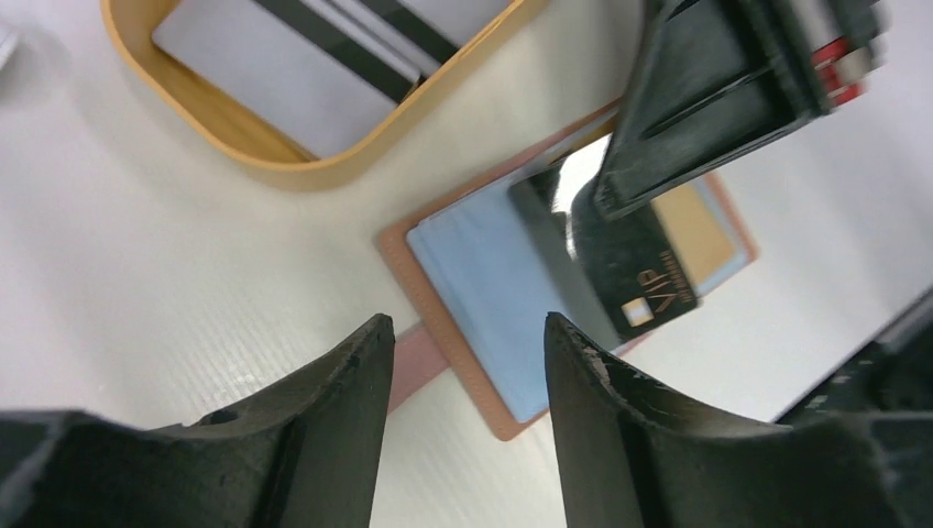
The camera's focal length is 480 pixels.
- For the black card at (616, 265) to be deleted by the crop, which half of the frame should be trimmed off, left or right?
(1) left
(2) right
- (2) right
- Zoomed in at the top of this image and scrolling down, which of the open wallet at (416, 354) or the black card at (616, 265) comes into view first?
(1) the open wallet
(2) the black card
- (2) the black card
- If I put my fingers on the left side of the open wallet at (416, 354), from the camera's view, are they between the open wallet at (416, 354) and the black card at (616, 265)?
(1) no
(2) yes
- (1) no
